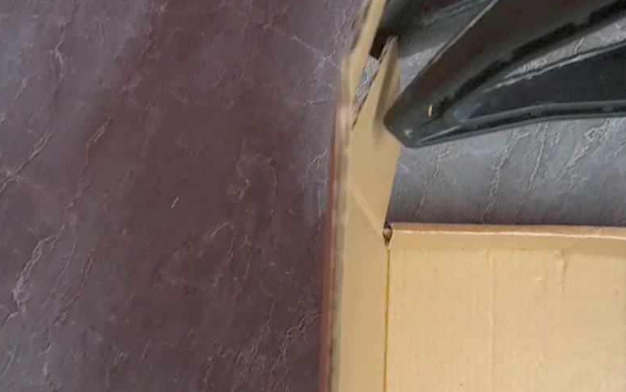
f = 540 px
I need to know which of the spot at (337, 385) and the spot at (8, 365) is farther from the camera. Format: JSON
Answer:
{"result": "spot at (8, 365)"}
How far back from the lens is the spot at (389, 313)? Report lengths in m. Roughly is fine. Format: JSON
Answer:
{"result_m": 0.26}
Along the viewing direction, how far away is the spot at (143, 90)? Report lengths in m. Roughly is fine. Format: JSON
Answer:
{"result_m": 0.31}
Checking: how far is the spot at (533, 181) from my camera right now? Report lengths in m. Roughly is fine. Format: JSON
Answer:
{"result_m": 0.28}
